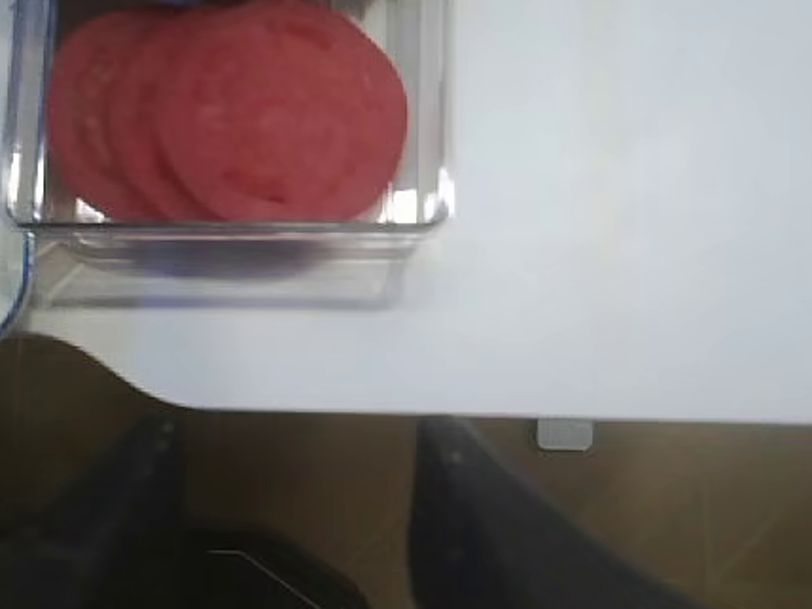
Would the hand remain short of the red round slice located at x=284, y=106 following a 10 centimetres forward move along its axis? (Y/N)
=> Y
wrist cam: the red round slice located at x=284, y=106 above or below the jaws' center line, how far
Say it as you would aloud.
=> Up two centimetres
